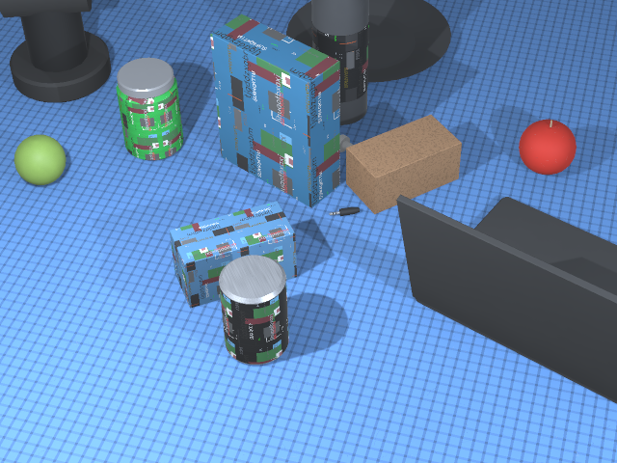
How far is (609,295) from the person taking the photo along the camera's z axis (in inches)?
45.80

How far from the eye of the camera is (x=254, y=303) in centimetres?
129.2

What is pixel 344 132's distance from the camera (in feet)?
5.462

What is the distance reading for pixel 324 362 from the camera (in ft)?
4.492

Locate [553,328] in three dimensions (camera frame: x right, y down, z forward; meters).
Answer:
(0.260, 0.103, 1.274)

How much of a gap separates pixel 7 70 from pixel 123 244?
1.407ft

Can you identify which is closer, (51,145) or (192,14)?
(51,145)

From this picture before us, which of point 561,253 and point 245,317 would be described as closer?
point 245,317

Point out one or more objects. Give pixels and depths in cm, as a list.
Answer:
- box (403, 163): 151.9 cm

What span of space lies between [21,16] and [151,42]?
220 mm

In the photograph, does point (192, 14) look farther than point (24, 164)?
Yes

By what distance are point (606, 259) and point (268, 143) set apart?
0.447m

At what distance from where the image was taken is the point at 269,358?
53.56 inches

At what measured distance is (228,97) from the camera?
1.541 meters

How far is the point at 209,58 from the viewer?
179.6 centimetres

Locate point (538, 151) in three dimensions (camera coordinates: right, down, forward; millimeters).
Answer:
(297, -103, 1551)

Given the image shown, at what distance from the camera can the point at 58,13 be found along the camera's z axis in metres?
1.656

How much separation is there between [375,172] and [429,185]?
9.5cm
